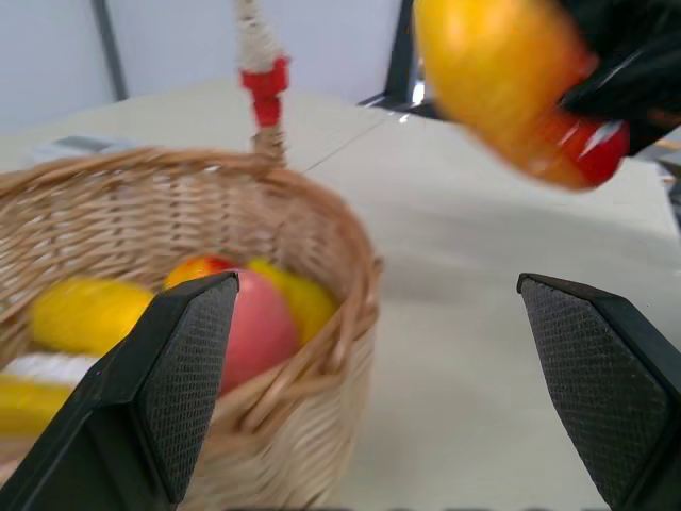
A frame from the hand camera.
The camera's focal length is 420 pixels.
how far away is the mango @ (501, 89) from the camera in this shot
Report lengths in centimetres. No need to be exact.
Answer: 14 centimetres
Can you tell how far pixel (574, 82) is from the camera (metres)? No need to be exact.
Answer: 0.14 metres
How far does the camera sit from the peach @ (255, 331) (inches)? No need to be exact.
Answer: 7 inches
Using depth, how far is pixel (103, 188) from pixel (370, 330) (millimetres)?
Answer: 178 millimetres
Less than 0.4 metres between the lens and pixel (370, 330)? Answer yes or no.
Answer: yes
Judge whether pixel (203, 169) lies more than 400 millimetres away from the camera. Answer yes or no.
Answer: no
